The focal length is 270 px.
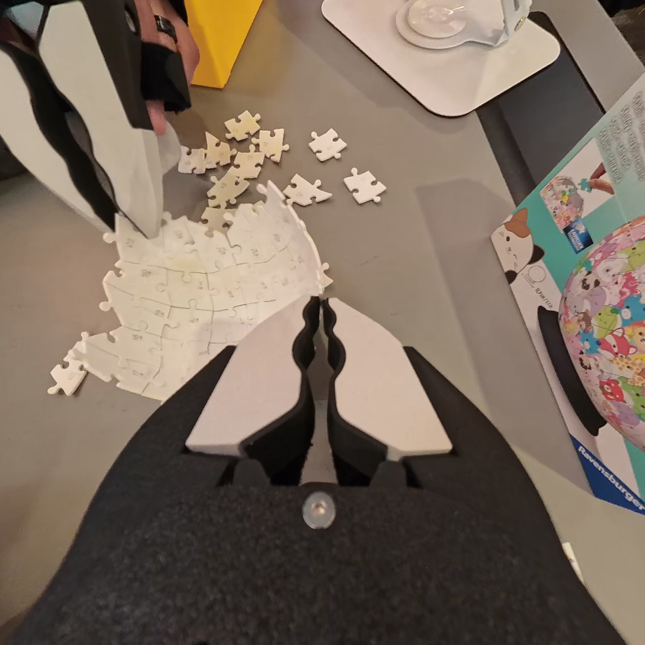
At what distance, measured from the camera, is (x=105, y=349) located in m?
0.138

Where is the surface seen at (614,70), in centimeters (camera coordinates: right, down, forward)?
(29.5, -25.4, 27.3)

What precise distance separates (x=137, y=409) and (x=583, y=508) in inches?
11.71

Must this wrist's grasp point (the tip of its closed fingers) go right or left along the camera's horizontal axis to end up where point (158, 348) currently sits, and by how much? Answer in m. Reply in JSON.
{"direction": "left", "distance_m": 0.094}

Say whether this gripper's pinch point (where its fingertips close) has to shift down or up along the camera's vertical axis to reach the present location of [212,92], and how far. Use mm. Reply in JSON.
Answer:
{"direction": "up", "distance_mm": 226}

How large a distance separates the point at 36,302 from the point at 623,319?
0.388m

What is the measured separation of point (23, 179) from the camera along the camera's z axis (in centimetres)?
25.1

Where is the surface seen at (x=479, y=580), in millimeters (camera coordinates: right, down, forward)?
(24, 40, 41)

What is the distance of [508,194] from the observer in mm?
235

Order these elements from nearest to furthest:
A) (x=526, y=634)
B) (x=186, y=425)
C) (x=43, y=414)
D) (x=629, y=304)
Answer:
(x=526, y=634), (x=186, y=425), (x=629, y=304), (x=43, y=414)

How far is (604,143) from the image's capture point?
0.430 feet

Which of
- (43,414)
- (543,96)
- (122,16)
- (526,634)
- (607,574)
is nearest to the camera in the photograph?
(526,634)

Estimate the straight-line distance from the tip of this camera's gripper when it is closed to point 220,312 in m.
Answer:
0.076

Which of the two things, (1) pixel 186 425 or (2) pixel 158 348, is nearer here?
(1) pixel 186 425

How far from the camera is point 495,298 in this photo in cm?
20.8

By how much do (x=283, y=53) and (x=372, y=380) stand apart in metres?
0.378

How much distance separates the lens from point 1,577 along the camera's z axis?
164 mm

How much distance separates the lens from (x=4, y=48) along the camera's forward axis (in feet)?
0.364

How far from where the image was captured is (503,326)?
20.2 centimetres

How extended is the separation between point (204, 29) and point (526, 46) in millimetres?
318

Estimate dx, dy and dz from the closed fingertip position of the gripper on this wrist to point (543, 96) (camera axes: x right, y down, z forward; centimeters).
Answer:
(21.8, -21.2, 12.3)

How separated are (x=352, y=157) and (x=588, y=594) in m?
0.286

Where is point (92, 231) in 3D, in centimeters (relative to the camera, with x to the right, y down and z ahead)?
(-19.9, -7.8, 23.4)

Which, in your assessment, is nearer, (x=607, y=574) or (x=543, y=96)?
(x=607, y=574)

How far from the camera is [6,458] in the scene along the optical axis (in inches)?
7.22

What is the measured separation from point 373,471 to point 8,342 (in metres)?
0.288
